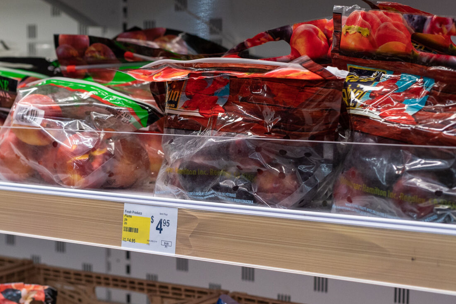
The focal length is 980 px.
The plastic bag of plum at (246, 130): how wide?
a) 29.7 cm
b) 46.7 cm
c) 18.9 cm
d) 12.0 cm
c
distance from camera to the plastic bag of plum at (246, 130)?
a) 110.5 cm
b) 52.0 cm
a
